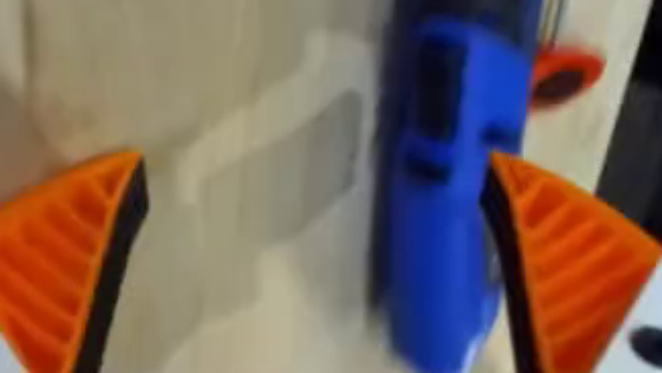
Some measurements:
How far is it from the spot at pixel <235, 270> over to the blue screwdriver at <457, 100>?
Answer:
8.4 centimetres.
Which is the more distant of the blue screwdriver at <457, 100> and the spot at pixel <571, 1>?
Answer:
The spot at pixel <571, 1>.
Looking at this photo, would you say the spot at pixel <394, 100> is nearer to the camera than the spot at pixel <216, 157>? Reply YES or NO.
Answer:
NO.
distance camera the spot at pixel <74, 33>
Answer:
16.1 centimetres.
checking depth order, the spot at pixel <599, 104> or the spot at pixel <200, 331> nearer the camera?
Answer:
The spot at pixel <200, 331>.
